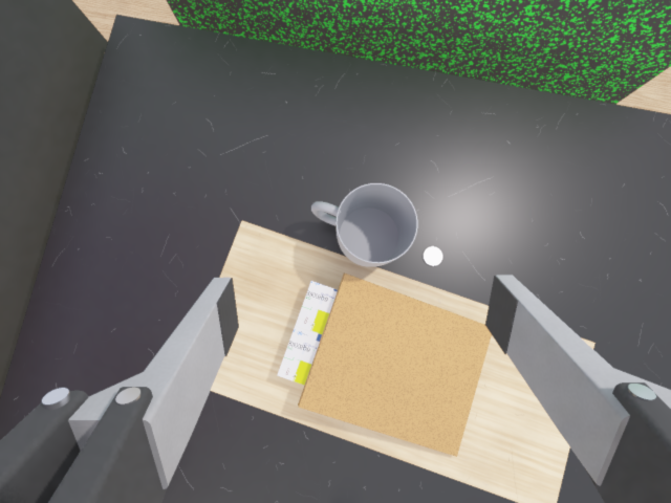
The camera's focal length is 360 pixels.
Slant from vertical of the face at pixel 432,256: 90°
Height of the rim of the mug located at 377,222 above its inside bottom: 8.0 cm
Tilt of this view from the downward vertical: 8°
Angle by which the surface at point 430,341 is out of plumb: 81°
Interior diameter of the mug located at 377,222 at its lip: 8.2 cm
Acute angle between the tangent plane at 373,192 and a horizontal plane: 89°
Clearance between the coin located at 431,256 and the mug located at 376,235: 3.6 cm
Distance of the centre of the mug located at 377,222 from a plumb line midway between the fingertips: 8.8 cm
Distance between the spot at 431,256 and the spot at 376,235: 7.5 cm
